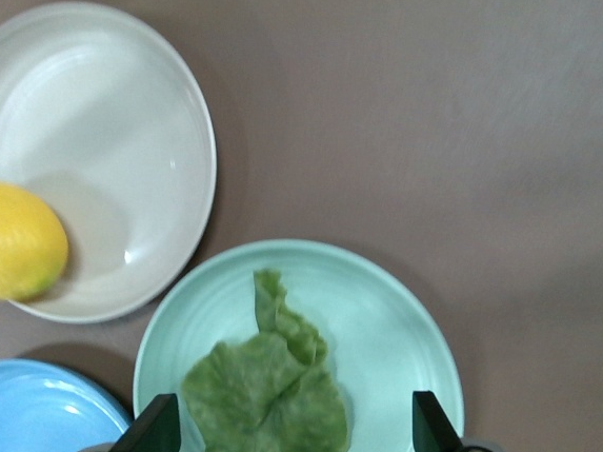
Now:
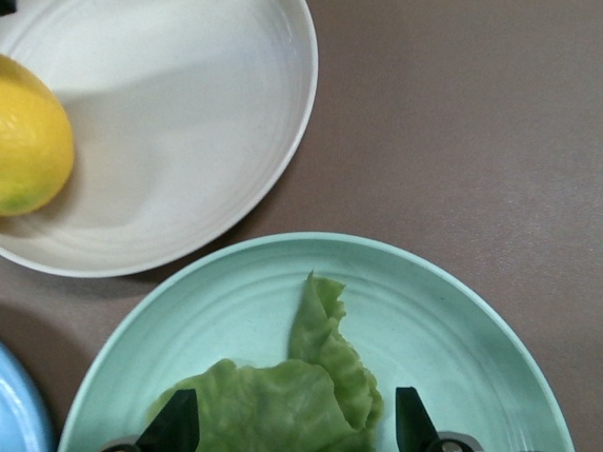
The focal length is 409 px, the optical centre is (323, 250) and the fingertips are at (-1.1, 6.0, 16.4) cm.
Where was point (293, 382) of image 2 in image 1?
[262, 347]
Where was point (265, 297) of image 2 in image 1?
[232, 292]
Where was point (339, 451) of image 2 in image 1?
[303, 381]
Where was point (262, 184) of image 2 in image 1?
[204, 211]
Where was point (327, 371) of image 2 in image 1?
[282, 335]
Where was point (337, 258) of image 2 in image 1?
[271, 254]
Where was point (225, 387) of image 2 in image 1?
[224, 359]
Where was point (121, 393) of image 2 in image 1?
[161, 380]
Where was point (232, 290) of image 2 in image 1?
[207, 295]
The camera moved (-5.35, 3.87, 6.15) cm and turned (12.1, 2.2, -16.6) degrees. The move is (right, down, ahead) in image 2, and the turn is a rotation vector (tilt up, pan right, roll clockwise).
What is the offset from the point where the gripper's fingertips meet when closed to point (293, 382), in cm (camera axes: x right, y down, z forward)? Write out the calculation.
Match in image 1: (262, 347)
Lens distortion: small
Without the rotation = (262, 347) rotated by (-12.1, -2.2, 16.6) degrees = (201, 418)
Disparity in x = 201 - 293 = -92 px
Pixels from centre = 201 - 323 = -122 px
Depth = (focal length * move right - pixels from centre * move ahead) / disparity = (409 * (-5.35) - (-122) * 6.15) / (-92) = (-2188.15 - (-750.3)) / (-92) = -1437.85 / (-92) = 15.6 cm
Right of the camera = (x - centre x) * depth / focal length = (293 - 323) * 15.6 / 409 = -1.1 cm
Down from the camera = (y - centre y) * depth / focal length = (382 - 250) * 15.6 / 409 = 5.0 cm
Offset = (right, down, depth) - fingertips = (-1.1, 5.0, 15.6) - (-1.1, 6.0, 16.4) = (0.0, -1.0, -0.8) cm
Would the fingertips close on that exact spot? yes
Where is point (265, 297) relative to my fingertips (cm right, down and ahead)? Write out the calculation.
Match in image 1: (232, 292)
Lens distortion: small
Without the rotation = (232, 292) rotated by (-12.1, -2.2, 16.6) degrees = (190, 350)
Disparity in x = 190 - 265 = -75 px
Pixels from centre = 190 - 323 = -133 px
Depth = (focal length * move right - pixels from centre * move ahead) / disparity = (409 * (-5.35) - (-133) * 6.15) / (-75) = (-2188.15 - (-817.95)) / (-75) = -1370.2 / (-75) = 18.3 cm
Right of the camera = (x - centre x) * depth / focal length = (265 - 323) * 18.3 / 409 = -2.6 cm
Down from the camera = (y - centre y) * depth / focal length = (297 - 250) * 18.3 / 409 = 2.1 cm
Offset = (right, down, depth) - fingertips = (-2.6, 2.1, 18.3) - (-1.1, 6.0, 16.4) = (-1.5, -3.9, 1.9) cm
Would the fingertips close on that exact spot? no
